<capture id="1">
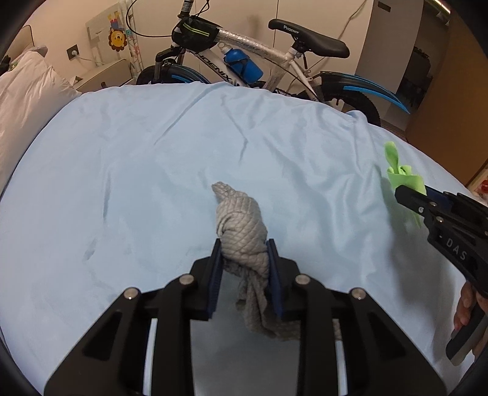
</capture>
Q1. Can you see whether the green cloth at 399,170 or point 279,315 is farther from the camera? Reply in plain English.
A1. My answer is the green cloth at 399,170.

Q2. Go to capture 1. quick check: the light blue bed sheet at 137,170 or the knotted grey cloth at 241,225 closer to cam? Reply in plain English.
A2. The closer one is the knotted grey cloth.

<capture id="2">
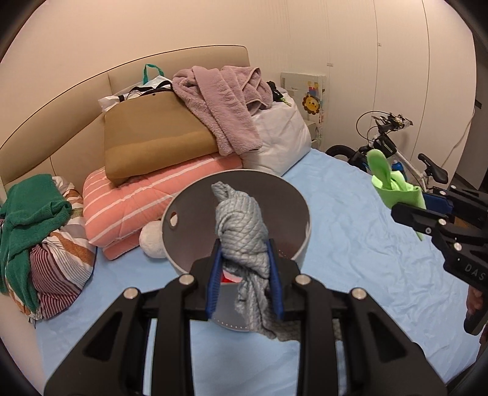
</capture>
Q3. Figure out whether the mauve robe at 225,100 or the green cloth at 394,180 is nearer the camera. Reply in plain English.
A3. The green cloth is nearer.

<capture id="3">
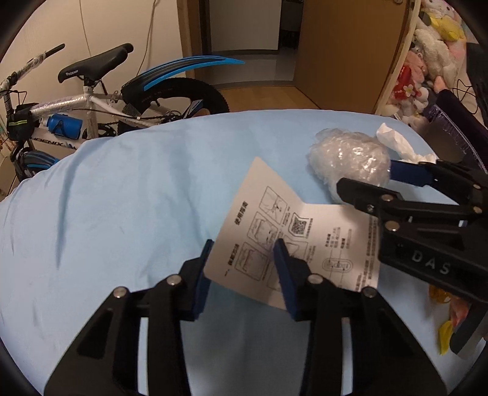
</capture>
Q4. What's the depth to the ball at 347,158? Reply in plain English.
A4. The ball at 347,158 sits about 11.8 centimetres away.

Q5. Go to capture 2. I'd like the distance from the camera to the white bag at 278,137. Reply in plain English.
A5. Roughly 70.5 centimetres.

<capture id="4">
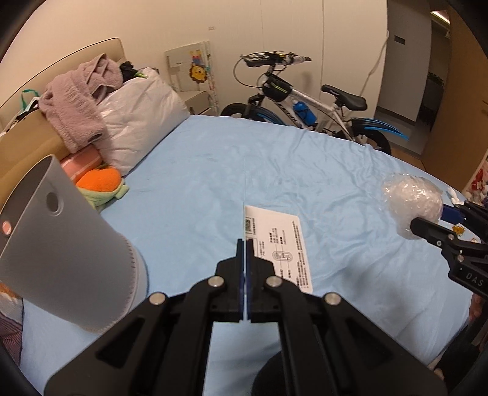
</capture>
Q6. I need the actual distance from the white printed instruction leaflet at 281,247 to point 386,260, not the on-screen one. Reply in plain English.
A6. Best guess: 31.4 centimetres.

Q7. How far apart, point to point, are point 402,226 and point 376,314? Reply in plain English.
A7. Roughly 23.7 centimetres in a straight line.

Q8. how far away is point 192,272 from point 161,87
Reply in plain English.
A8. It comes to 73.0 centimetres.

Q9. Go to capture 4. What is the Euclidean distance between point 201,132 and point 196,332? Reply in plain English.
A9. ~74.3 centimetres

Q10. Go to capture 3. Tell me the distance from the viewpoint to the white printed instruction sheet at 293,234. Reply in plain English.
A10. Somewhere near 13.4 centimetres.

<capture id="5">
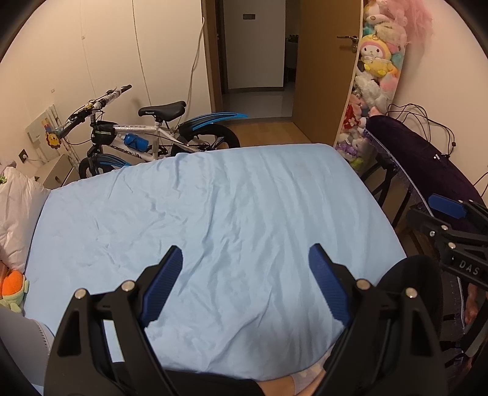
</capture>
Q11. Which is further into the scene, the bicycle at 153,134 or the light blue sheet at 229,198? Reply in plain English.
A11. The more distant is the bicycle.

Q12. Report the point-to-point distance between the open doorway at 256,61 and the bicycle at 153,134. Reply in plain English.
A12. It comes to 227.4 centimetres.

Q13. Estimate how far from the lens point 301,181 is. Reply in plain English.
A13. About 55.5 centimetres.

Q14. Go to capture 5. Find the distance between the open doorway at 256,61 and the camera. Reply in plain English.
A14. Around 223.4 centimetres.

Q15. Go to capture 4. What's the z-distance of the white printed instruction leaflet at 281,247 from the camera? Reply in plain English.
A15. It's 17.0 centimetres away.

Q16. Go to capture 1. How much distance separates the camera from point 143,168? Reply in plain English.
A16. About 18.3 centimetres.

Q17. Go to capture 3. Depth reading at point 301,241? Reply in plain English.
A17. 13.1 centimetres or so.

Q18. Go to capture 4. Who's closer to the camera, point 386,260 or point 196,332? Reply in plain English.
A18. Closer: point 196,332

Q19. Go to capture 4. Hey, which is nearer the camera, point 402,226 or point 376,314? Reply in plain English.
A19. I'd say point 402,226.

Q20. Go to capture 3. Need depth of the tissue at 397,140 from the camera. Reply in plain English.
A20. Its depth is about 16.7 centimetres.

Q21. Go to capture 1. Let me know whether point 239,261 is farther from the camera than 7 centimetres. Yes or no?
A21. Yes

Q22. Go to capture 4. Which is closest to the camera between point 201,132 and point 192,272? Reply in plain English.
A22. Point 192,272 is closest.

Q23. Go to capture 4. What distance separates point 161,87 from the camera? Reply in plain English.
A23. Somewhere near 63.6 centimetres.

